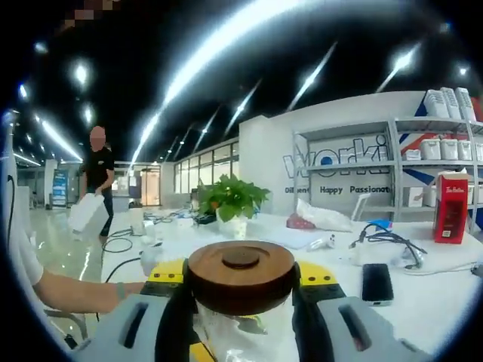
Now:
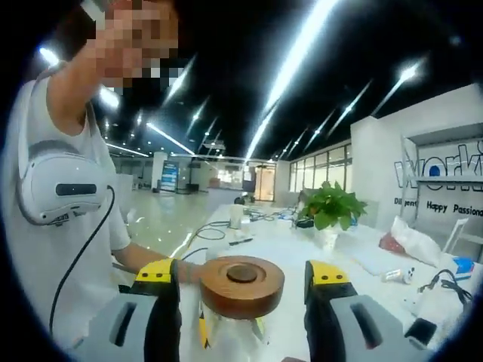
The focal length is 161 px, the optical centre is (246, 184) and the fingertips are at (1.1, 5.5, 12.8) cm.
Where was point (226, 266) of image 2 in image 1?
[219, 254]
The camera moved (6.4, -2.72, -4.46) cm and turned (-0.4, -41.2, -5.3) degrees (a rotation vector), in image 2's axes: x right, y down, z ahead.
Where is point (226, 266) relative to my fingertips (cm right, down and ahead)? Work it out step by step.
Same point in image 1: (219, 254)
Lens distortion: small
With the camera's turn undone = (219, 254) rotated by (0.4, 41.2, 5.3) degrees = (337, 265)
Parallax in x = 337 - 226 = 111 px
Pixels from centre = 337 - 246 = 91 px
Depth = (focal length * move right - pixels from centre * move ahead) / parallax = (161 * 6.4 - 91 * (-4.46)) / 111 = (1030.4 - (-405.86)) / 111 = 1436.26 / 111 = 12.9 cm
Right of the camera ~ -1.8 cm
Down from the camera ~ 7.2 cm
From the fingertips = (right, down, depth) - fingertips = (-1.8, 7.2, 12.9) - (1.1, 5.5, 12.8) = (-2.9, 1.7, 0.1) cm
Is that point where the fingertips would close? maybe
